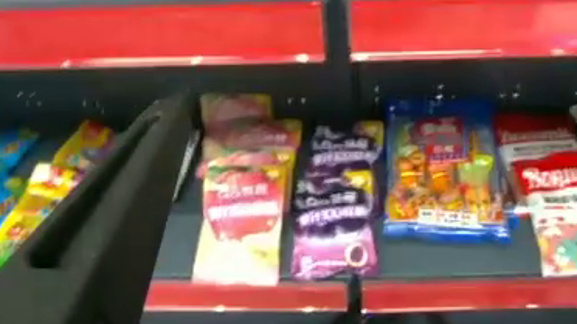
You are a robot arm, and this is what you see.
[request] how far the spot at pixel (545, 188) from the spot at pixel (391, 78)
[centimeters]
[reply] 26.1 centimeters.
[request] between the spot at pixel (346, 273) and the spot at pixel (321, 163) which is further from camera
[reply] The spot at pixel (321, 163).
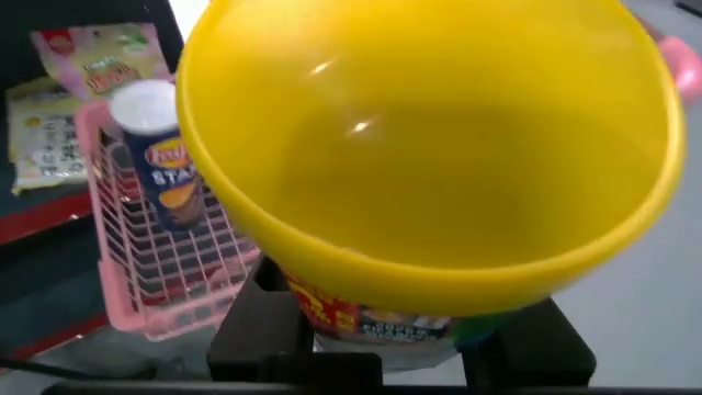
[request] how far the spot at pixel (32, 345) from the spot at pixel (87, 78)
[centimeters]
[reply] 68.3 centimeters.
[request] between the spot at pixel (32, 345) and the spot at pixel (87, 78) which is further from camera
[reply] The spot at pixel (32, 345).
